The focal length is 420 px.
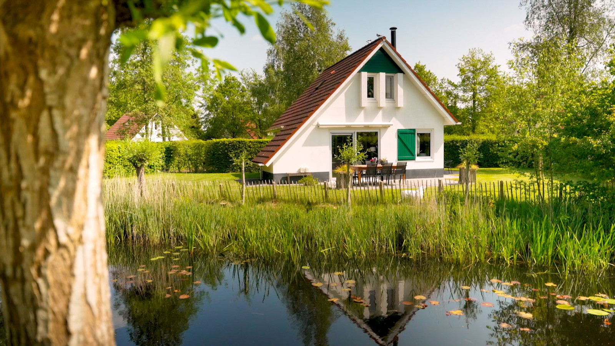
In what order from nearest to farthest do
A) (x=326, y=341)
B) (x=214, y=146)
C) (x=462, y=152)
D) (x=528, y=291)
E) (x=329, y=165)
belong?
(x=326, y=341), (x=528, y=291), (x=462, y=152), (x=329, y=165), (x=214, y=146)

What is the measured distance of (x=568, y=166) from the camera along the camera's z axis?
6.82m

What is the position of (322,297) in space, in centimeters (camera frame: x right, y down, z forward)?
(17, 139, 467)

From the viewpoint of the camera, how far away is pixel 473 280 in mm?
5191

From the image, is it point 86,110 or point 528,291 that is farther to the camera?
point 528,291

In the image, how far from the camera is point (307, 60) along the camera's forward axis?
99.1ft

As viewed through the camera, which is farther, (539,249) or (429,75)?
(429,75)

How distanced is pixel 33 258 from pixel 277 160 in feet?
46.3

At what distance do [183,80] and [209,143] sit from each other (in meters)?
5.33

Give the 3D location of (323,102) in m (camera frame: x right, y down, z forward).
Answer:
(0.58, -2.62, 15.62)

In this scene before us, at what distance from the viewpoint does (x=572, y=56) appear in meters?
8.95

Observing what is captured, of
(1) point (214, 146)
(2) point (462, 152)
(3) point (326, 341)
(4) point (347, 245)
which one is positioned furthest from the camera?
(1) point (214, 146)

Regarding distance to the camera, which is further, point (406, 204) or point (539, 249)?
point (406, 204)

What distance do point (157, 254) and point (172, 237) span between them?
0.55 metres

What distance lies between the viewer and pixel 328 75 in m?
19.2

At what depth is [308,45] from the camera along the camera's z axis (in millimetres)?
29953

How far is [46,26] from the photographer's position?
133 centimetres

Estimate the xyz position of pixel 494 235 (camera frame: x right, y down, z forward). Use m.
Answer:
(2.60, 0.87, 5.84)

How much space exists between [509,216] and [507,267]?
159 centimetres

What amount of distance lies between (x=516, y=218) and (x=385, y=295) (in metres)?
2.62

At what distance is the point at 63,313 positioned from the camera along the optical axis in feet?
4.82

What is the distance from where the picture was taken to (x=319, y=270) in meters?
5.59

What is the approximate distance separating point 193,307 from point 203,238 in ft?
6.58
